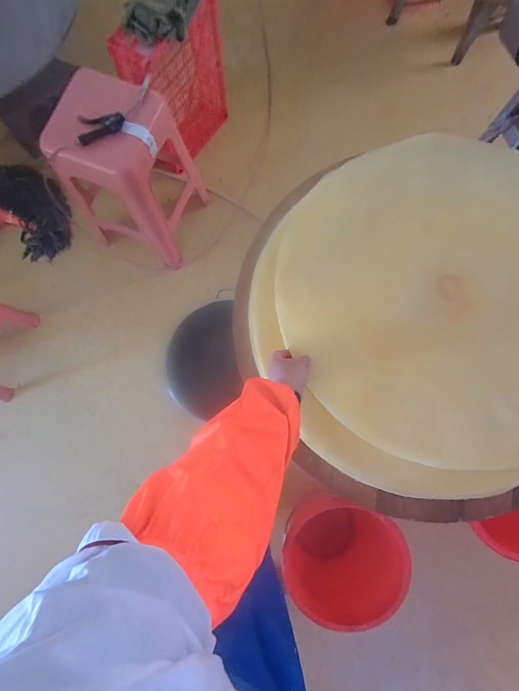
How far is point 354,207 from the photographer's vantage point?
2.238ft

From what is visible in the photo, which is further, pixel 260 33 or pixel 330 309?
pixel 260 33

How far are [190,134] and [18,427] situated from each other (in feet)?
4.13

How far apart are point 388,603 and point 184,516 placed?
0.84 metres

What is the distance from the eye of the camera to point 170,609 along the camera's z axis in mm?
169

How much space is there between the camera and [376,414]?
60.2 centimetres

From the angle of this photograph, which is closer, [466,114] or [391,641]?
[391,641]

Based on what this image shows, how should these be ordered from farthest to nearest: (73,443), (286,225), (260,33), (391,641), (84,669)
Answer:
(260,33) → (73,443) → (391,641) → (286,225) → (84,669)

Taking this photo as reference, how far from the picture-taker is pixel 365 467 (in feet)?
1.91

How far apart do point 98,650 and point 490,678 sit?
1.49 m

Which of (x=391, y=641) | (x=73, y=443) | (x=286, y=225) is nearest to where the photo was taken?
(x=286, y=225)

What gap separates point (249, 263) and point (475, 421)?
0.52 m

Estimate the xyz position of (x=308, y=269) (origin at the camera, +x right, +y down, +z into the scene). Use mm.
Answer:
(97, -147, 664)

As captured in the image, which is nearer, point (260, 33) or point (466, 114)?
point (466, 114)

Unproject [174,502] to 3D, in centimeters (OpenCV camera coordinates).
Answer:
(-6.7, 12.4, 24.7)

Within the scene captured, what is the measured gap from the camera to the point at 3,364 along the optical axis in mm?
1061

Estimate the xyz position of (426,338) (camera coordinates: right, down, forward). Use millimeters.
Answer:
(318, -10, 628)

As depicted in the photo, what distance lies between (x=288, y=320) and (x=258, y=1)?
5.698 ft

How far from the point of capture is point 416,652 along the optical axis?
0.98m

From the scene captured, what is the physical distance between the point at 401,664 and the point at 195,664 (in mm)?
1303

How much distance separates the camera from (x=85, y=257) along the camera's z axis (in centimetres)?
122.8

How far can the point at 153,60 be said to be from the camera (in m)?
1.07

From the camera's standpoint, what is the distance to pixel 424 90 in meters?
1.52
